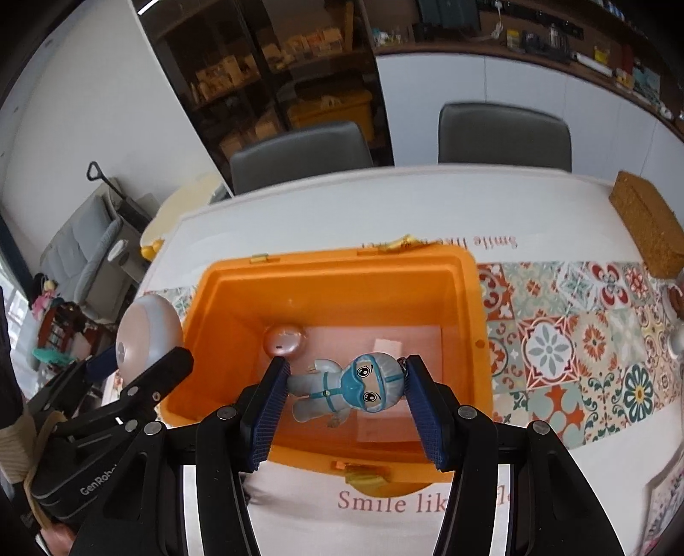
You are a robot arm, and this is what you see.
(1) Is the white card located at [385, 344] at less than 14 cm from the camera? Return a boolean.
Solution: False
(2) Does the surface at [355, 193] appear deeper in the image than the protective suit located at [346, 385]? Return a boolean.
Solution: True
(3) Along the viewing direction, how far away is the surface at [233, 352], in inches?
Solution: About 12 in from the camera.
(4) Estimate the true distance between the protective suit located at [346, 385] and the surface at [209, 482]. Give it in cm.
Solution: Estimated: 7 cm.
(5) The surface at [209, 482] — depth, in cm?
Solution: Around 5 cm.
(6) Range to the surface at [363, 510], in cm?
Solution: About 23 cm.
